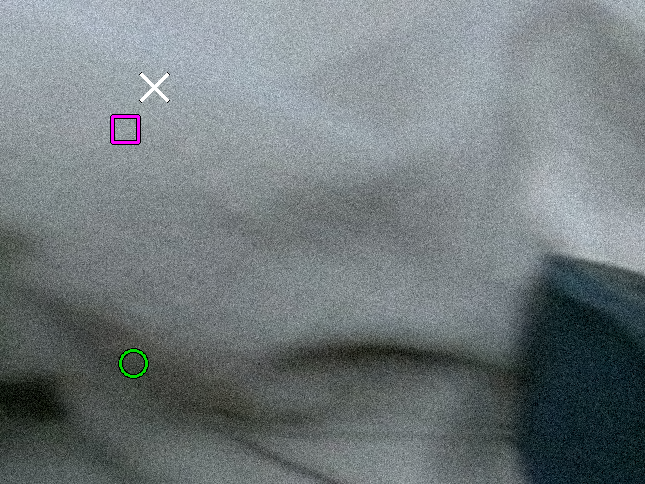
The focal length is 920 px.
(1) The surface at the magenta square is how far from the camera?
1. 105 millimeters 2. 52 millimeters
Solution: 1
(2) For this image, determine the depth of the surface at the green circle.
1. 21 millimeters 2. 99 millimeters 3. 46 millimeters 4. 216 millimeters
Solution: 2
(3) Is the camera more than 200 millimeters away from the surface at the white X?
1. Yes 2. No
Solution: 2
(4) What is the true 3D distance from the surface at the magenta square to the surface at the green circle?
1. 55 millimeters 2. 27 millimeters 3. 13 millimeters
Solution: 2
